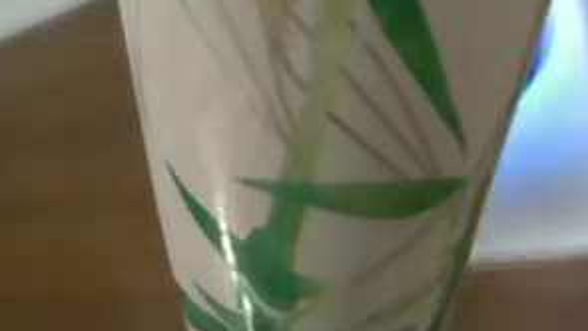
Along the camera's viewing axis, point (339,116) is 6.1 centimeters out.
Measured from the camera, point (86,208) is 31.2 centimeters away.
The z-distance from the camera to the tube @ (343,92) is 6.0 centimeters.
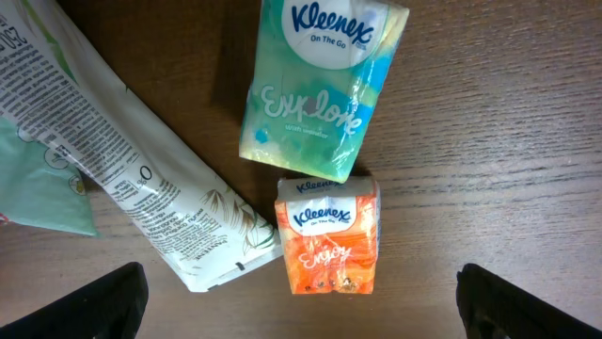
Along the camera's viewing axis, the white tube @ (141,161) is 13.2 centimeters out.
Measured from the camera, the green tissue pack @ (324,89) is 11.7 centimeters away.
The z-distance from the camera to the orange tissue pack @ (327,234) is 16.6 centimeters.
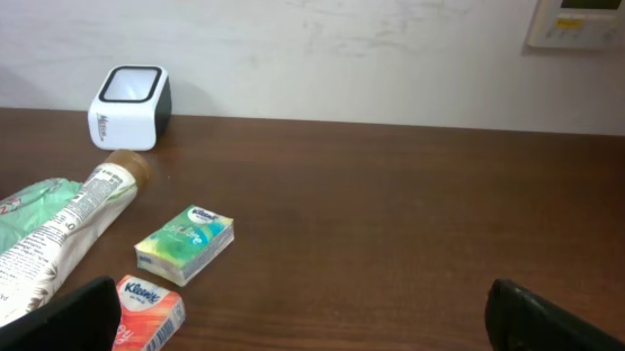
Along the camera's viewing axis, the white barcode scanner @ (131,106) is 48.1 centimeters out.
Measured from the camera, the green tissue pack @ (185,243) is 31.2 centimeters away.
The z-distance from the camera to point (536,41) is 56.0 centimeters.
